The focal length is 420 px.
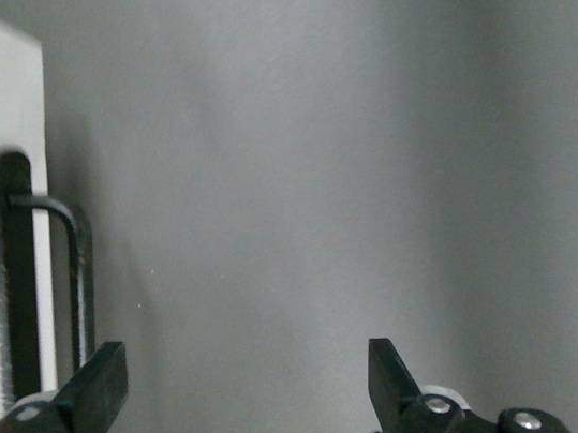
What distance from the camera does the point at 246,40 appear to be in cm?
33.0

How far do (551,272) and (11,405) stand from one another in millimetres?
426

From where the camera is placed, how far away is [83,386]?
11.8cm

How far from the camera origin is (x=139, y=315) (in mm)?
357

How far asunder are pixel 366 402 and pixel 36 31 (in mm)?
422

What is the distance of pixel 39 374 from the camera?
243 millimetres

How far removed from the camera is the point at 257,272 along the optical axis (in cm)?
36.0

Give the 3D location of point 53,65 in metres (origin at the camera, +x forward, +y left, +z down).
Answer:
(0.321, 0.188, -0.120)

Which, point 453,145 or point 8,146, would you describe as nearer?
point 8,146

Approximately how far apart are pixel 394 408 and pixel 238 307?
0.256m

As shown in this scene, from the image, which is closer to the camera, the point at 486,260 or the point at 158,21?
the point at 158,21

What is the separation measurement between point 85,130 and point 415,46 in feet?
0.916

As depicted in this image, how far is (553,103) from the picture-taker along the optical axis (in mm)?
358

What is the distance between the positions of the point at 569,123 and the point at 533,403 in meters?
0.259

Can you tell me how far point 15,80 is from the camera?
22.1 centimetres

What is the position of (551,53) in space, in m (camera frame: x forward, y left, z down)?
(0.351, -0.220, -0.137)

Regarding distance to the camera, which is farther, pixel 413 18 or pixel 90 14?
pixel 413 18

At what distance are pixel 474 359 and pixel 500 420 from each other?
31.7 centimetres

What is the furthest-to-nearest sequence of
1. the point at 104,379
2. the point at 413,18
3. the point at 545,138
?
the point at 545,138 > the point at 413,18 > the point at 104,379

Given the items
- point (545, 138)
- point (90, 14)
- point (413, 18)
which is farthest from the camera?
point (545, 138)

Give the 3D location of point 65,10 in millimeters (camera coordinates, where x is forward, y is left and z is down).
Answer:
(315, 175, -162)

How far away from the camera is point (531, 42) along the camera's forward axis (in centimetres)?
34.8

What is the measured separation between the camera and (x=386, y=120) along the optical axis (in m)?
0.350
